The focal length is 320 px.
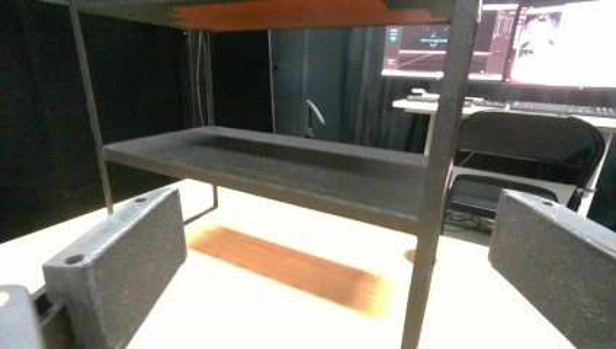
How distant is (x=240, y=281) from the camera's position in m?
0.289

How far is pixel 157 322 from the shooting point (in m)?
0.241

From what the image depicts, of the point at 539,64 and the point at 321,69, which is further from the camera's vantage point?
the point at 321,69

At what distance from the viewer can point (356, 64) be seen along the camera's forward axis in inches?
87.28

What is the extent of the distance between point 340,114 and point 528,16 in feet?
3.868

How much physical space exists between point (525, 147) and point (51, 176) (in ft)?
5.043

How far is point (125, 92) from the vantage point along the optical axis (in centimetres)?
125.5

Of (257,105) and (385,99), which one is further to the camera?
(385,99)

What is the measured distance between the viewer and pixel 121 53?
4.001ft

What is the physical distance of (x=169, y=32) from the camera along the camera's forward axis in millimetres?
1385

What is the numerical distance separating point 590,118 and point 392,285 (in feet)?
4.585

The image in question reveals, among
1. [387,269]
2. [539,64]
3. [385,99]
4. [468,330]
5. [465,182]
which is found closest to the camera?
[468,330]

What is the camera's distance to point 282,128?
1.870 meters

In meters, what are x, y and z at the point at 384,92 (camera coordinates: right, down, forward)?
(0.531, -0.569, 2.194)

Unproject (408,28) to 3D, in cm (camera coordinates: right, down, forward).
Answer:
(58.5, -84.4, 181.8)

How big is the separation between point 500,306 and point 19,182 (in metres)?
1.288

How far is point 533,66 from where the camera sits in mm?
1559

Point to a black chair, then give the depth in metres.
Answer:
(531, 146), 0.959 metres
